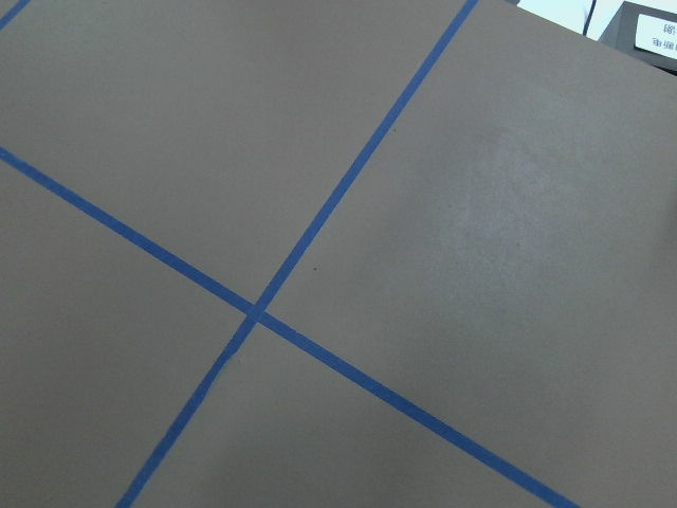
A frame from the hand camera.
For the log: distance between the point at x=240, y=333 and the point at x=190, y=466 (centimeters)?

about 10.3 cm

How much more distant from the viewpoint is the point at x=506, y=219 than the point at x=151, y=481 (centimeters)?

about 6.5 cm

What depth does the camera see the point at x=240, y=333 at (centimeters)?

about 39.3 cm

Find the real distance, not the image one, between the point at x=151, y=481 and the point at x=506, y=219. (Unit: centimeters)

about 34.9 cm

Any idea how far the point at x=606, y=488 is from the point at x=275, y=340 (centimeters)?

about 26.8 cm

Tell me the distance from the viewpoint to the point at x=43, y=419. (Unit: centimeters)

about 37.3 cm

